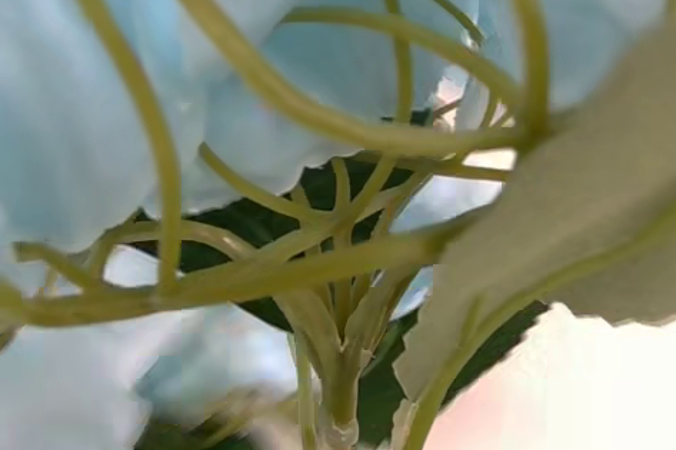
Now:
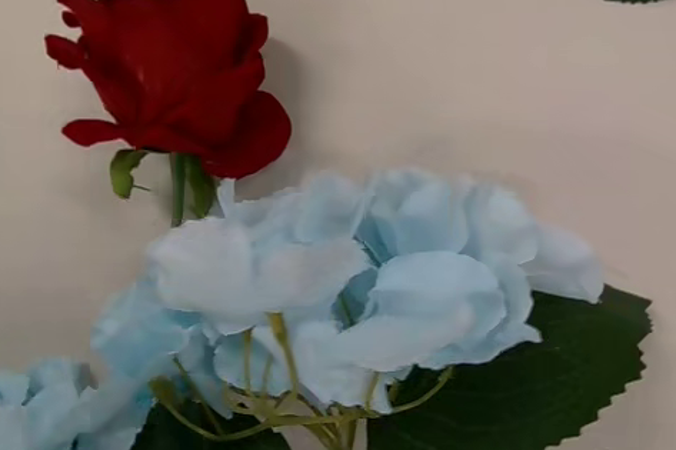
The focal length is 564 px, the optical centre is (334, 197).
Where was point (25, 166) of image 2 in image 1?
out of view
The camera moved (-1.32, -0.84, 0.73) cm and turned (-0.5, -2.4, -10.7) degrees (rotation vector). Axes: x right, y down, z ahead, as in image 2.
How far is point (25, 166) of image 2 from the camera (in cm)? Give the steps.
Same point in image 1: out of view, so can't triangulate
Estimated depth ~ 28.6 cm
